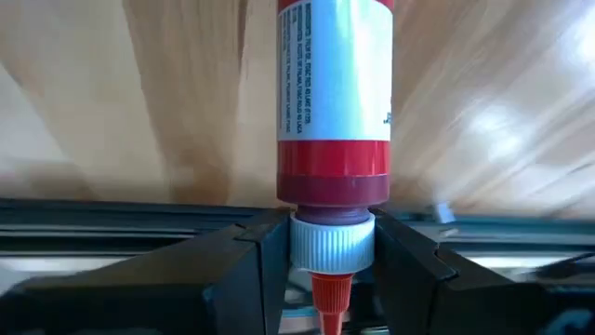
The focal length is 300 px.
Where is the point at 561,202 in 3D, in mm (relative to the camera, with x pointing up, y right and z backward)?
(-35, 265, -308)

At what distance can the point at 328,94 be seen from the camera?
8.3 cm

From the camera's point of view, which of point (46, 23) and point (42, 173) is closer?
point (46, 23)

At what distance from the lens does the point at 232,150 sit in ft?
0.618

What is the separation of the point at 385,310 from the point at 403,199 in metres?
0.194

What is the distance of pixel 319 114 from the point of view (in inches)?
3.31

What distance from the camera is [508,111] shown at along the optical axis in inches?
7.06

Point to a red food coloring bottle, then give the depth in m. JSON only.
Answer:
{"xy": [332, 84], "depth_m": 0.083}

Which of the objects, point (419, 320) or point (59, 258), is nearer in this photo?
point (419, 320)

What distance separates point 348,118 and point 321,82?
12 millimetres

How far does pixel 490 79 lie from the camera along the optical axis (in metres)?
0.157

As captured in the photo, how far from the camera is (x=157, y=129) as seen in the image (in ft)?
0.551

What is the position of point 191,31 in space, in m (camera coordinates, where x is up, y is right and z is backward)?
(0.055, -0.045, -0.122)

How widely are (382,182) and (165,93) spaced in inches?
4.52

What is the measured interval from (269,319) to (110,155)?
0.539 ft

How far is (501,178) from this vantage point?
0.825 feet

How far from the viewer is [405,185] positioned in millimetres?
247

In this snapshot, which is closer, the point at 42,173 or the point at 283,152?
the point at 283,152
